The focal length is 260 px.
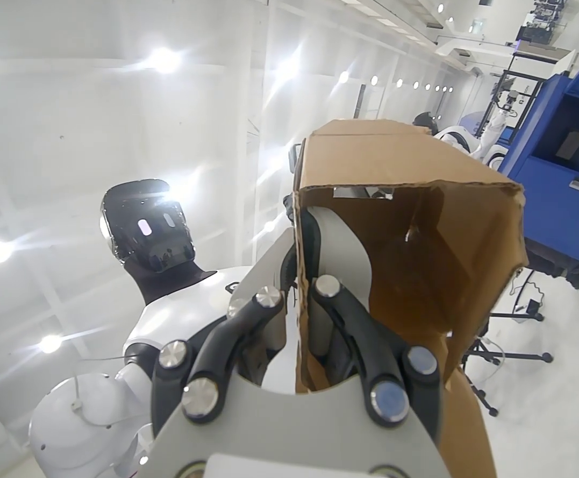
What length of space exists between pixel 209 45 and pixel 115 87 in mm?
1391

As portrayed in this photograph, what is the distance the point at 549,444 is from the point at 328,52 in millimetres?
5559

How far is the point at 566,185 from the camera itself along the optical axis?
2.925 feet

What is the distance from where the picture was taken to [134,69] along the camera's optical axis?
290.7 centimetres

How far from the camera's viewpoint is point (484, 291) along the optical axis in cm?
11.1

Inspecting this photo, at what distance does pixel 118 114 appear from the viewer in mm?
2976

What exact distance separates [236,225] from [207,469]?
15.095 ft

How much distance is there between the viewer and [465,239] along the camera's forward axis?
0.128 metres

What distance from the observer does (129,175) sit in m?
3.304

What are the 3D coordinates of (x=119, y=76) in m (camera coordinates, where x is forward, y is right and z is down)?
(2.838, -2.010, -1.928)

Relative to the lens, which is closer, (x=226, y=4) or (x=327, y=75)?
(x=226, y=4)

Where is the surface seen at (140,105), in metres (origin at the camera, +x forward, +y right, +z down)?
(3.090, -1.857, -1.691)

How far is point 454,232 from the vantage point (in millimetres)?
139

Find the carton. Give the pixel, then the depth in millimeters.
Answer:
(422, 253), 173 millimeters

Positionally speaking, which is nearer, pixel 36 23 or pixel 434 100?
pixel 36 23

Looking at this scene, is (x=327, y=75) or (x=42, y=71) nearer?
(x=42, y=71)

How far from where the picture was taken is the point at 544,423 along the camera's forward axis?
1237mm

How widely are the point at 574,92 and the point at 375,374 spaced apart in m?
1.311
